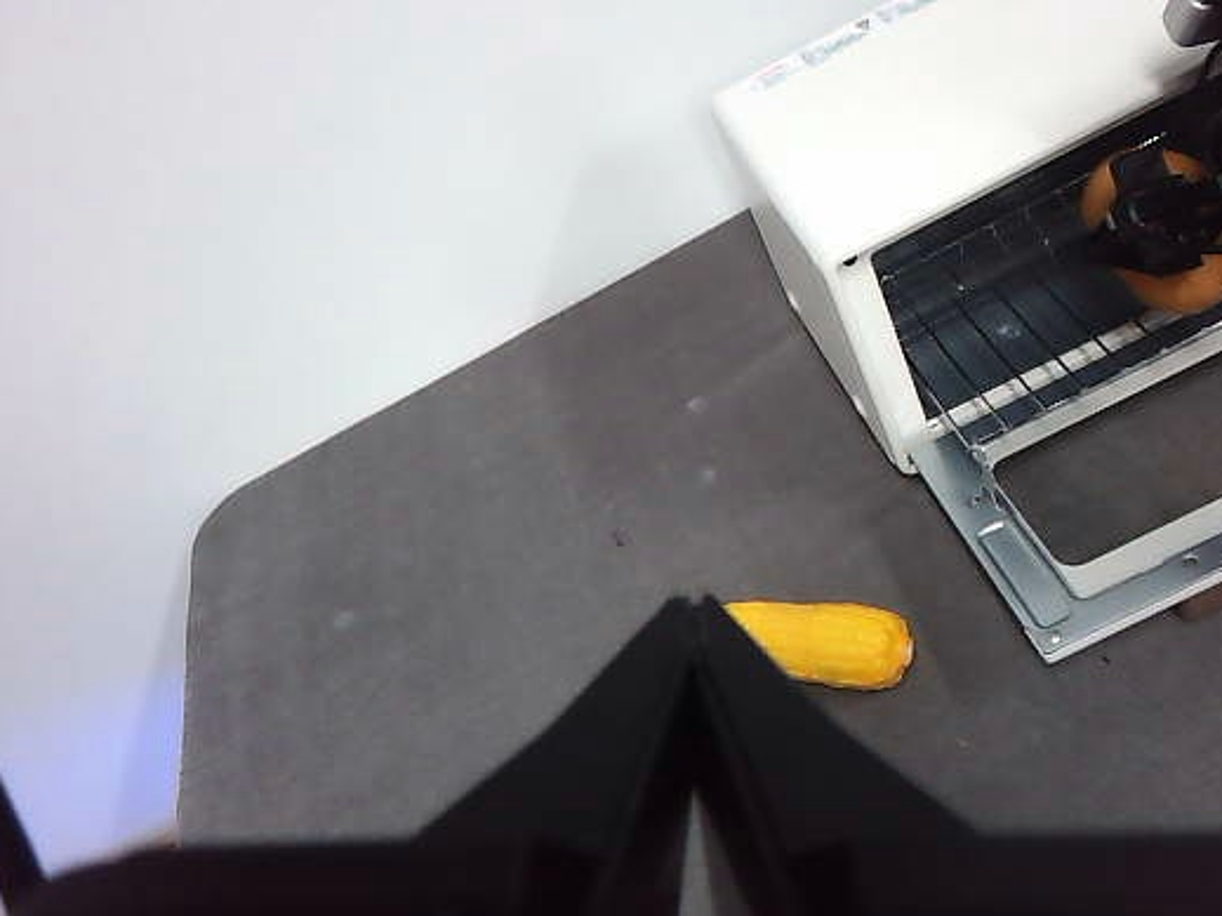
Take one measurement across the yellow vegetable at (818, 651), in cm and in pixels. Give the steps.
Real size ≈ 4.2 cm
Edges: (817, 680), (820, 602)
Apparent size = sqrt((820 - 817)^2 + (680 - 602)^2) = 78 px
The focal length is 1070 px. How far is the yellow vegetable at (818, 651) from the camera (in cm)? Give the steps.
Depth = focal length * real size / apparent size = 1070 * 4.2 / 78 = 57.6 cm
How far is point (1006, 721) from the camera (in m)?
0.550
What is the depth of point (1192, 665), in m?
0.533
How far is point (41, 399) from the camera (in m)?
0.831
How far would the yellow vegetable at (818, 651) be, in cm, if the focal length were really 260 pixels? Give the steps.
Depth = focal length * real size / apparent size = 260 * 4.2 / 78 = 14.0 cm
